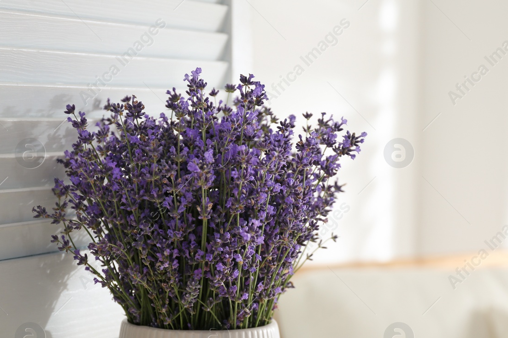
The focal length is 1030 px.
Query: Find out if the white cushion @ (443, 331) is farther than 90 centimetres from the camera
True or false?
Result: True
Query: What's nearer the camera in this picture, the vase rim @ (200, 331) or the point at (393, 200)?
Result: vase rim @ (200, 331)
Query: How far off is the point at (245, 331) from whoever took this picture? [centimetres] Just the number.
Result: 89.4
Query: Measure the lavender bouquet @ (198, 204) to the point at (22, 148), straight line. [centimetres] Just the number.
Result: 17.7
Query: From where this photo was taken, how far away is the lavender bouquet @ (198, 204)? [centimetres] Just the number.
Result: 87.8
